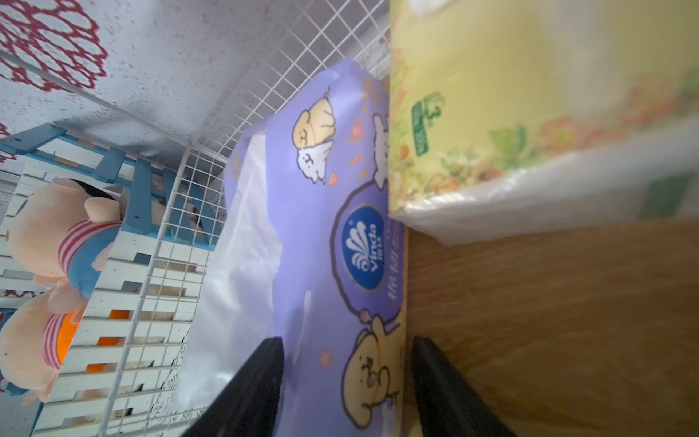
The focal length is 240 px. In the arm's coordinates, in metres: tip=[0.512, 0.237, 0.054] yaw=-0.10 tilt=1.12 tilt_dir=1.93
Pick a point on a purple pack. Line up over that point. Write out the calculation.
Purple pack: at (338, 286)
Spot straight below the gripper: (348, 353)
Gap right in the image ≈ 0.014 m, after correcting for the viewing angle (in raw pixels, the point is left of the landing spot)
Gap up in the image ≈ 0.019 m
Image right, in the arm's axes = (cos(yaw), sin(yaw)) = (cos(-0.10), sin(-0.10)) = (0.995, -0.100)
Image up, in the arm's axes = (-sin(yaw), cos(yaw)) = (0.100, 0.995)
Move = gap right × image right + gap up × image up = 0.014 × (0.995, -0.100) + 0.019 × (0.100, 0.995) = (0.016, 0.018) m
Target = tip + move = (0.512, 0.237) + (0.016, 0.018) = (0.528, 0.255) m
Length of the move = √(0.016² + 0.018²) = 0.024 m
Already lined up (within 0.02 m)? 0.024 ≥ 0.02, so no
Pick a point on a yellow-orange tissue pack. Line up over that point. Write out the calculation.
Yellow-orange tissue pack: at (544, 129)
Spot straight below the gripper: (348, 353)
Gap right in the image ≈ 0.078 m
Gap up in the image ≈ 0.039 m
Image right, in the arm's axes = (cos(yaw), sin(yaw)) = (cos(-0.10), sin(-0.10)) = (0.995, -0.100)
Image up, in the arm's axes = (-sin(yaw), cos(yaw)) = (0.100, 0.995)
Move = gap right × image right + gap up × image up = 0.078 × (0.995, -0.100) + 0.039 × (0.100, 0.995) = (0.082, 0.031) m
Target = tip + move = (0.512, 0.237) + (0.082, 0.031) = (0.594, 0.268) m
Length of the move = √(0.082² + 0.031²) = 0.088 m
Already lined up (within 0.02 m)? 0.088 ≥ 0.02, so no
